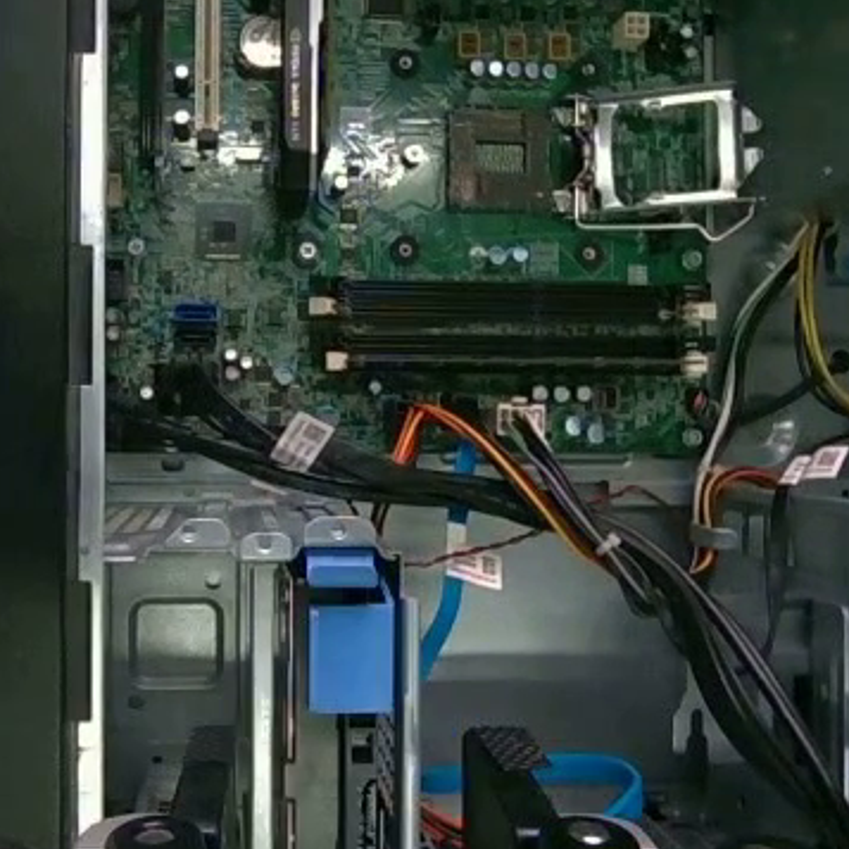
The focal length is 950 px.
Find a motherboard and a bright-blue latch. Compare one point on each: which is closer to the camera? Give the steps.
Motherboard: at (350, 36), depth ~ 37.5 cm
Bright-blue latch: at (350, 595), depth ~ 23.4 cm
Comparison: 23.4 < 37.5
Closer to the camera: bright-blue latch
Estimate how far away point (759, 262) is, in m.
0.394
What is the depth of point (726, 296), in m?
0.393
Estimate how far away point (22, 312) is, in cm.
20.8
